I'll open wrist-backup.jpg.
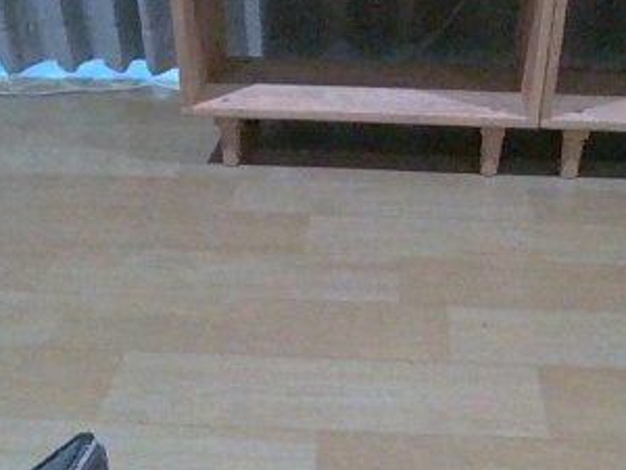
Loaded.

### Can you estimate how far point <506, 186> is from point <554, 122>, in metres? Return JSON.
{"answer_m": 0.15}

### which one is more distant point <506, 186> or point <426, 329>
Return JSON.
{"answer": "point <506, 186>"}

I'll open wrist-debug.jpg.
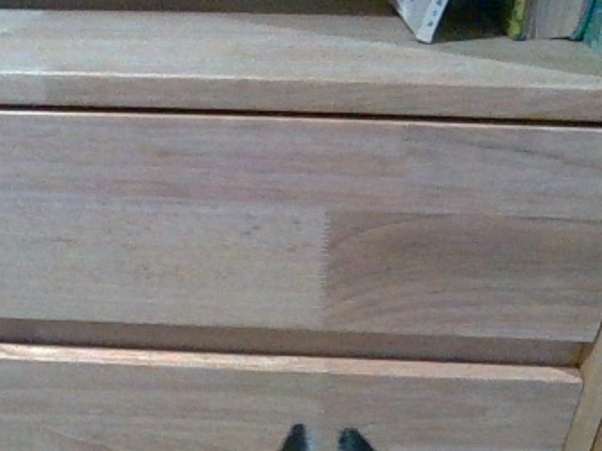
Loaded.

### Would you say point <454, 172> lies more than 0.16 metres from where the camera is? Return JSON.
{"answer": true}

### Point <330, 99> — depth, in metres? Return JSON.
{"answer_m": 0.37}

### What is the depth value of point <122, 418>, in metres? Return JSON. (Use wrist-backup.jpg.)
{"answer_m": 0.90}

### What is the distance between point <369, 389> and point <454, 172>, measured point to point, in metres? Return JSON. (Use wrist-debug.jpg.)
{"answer_m": 0.15}

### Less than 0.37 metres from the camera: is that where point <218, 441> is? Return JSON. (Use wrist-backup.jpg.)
{"answer": false}

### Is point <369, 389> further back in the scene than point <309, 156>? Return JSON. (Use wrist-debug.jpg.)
{"answer": true}

